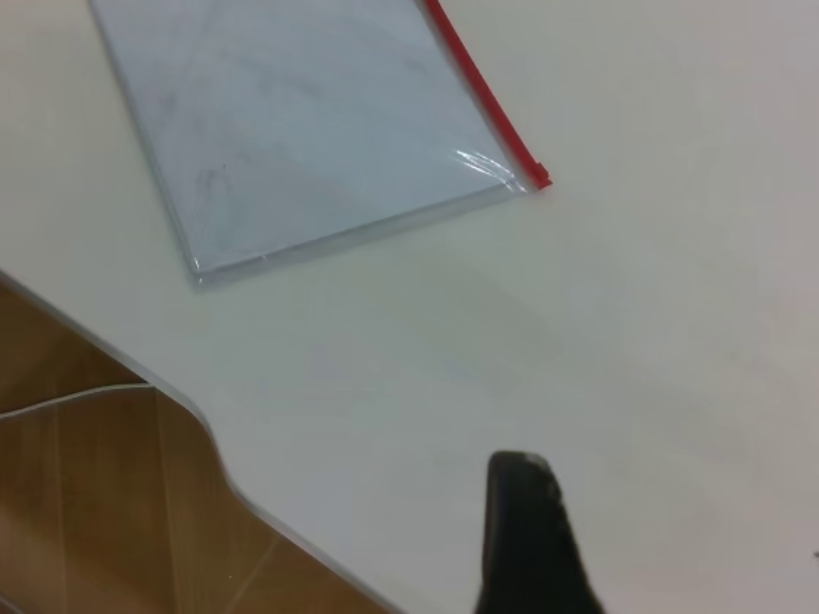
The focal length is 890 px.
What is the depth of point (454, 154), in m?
0.579
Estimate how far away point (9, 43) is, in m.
0.587
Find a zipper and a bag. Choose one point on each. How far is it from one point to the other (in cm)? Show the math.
Zipper: pixel (461, 59), depth ≈ 61.7 cm
Bag: pixel (278, 73), depth ≈ 59.6 cm
Difference in the image plane ≈ 12.6 cm
Depth difference = 61.7 - 59.6 = 2.1 cm
Straight-line distance = √(difference in the image plane² + depth difference²) = √(12.6² + 2.1²) = 12.8 cm
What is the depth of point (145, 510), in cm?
129.1
